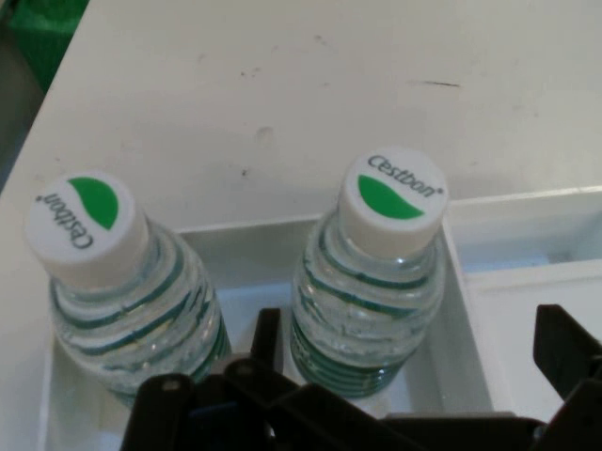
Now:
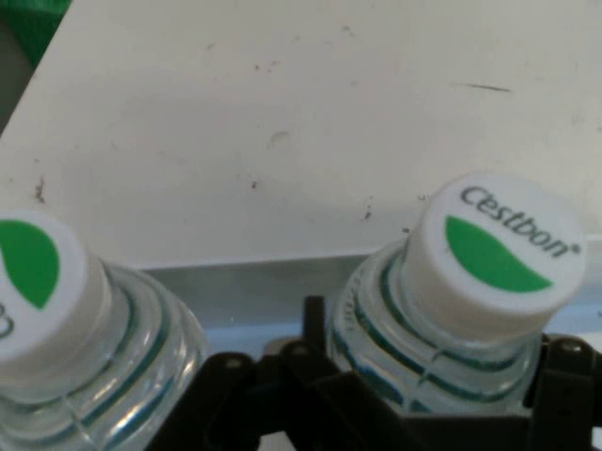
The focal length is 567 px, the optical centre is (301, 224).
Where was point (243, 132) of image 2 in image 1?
[232, 129]
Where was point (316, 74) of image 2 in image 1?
[293, 78]
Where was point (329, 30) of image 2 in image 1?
[304, 39]
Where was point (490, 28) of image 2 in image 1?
[442, 32]
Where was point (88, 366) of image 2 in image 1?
[134, 277]
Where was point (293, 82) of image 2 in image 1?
[274, 85]
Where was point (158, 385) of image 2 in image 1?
[178, 300]
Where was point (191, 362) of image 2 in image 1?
[200, 288]
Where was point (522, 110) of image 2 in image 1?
[470, 102]
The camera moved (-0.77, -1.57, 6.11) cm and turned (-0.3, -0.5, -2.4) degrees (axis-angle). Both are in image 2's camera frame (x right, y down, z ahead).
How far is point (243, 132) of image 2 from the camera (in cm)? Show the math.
In image 1: (232, 129)
Lens distortion: small
Without the rotation = (232, 129) rotated by (0.3, 0.5, 2.4) degrees = (241, 123)
Parallax in y = 123 - 132 = -9 px, too small to triangulate
Estimated depth ≈ 35.8 cm
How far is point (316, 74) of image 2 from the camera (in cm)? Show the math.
In image 1: (293, 78)
Lens distortion: small
Without the rotation = (293, 78) rotated by (0.3, 0.5, 2.4) degrees = (304, 75)
Parallax in x = 304 - 316 = -12 px
Pixels from centre = 304 - 301 = 3 px
Depth = (focal length * move right - pixels from centre * move ahead) / parallax = (567 * (-0.77) - 3 * 6.11) / (-12) = (-436.59 - 18.33) / (-12) = -454.92 / (-12) = 37.9 cm
